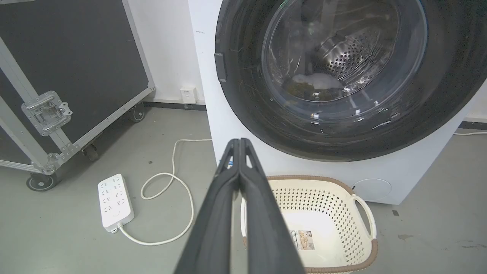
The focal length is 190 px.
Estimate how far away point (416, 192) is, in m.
0.644
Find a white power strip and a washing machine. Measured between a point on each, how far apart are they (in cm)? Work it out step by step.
White power strip: pixel (115, 204), depth ≈ 66.6 cm
Washing machine: pixel (342, 79), depth ≈ 43.1 cm
Difference across the image ≈ 79.4 cm
Depth difference = 66.6 − 43.1 = 23.5 cm
Straight-line distance = √(difference across the image² + depth difference²) = √(79.4² + 23.5²) = 82.8 cm
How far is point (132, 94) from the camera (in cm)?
104.7
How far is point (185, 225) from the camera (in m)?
0.616
